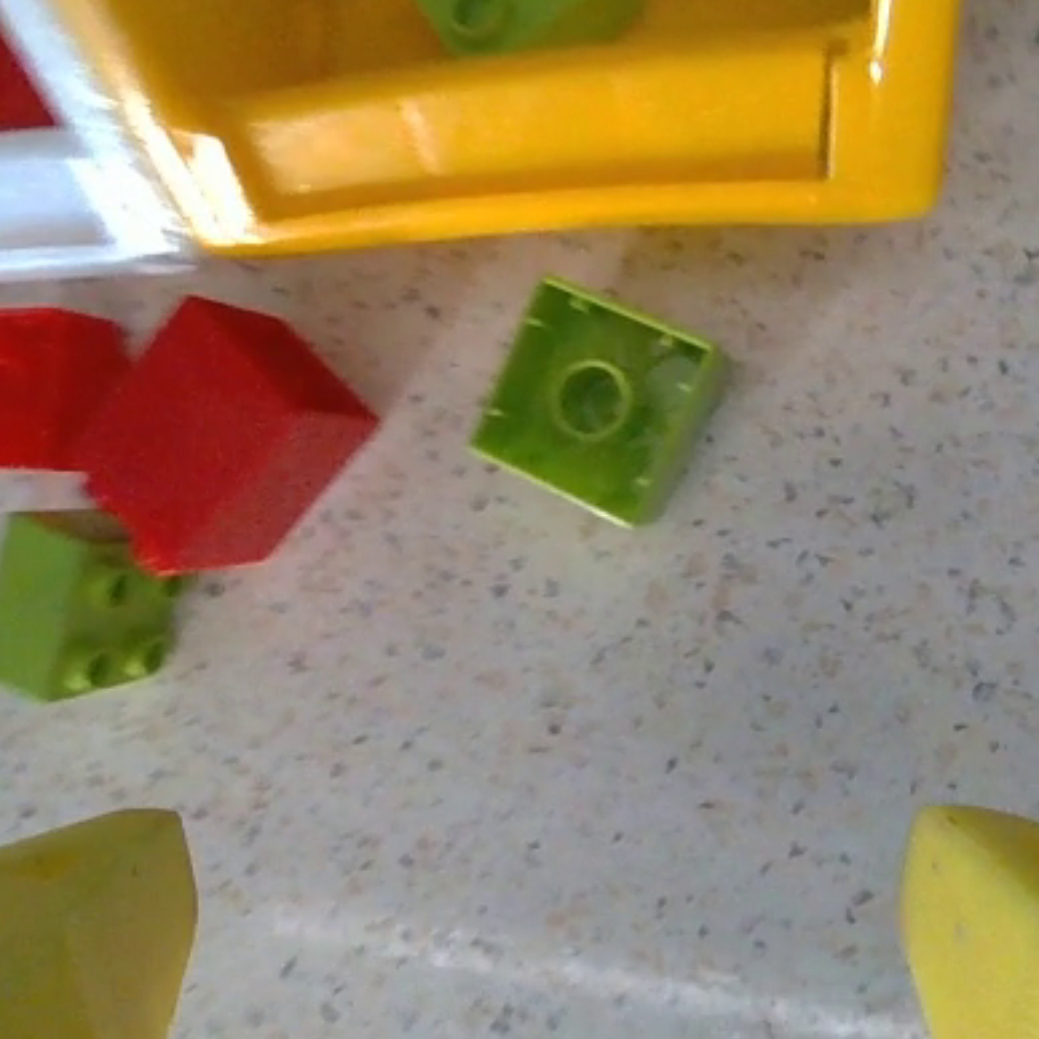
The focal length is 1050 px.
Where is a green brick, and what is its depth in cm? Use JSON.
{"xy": [606, 394], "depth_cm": 17.3}
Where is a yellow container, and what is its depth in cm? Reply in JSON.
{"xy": [295, 108], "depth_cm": 15.8}
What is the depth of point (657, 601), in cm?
18.6
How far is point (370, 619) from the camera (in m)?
0.204
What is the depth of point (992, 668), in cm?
16.9
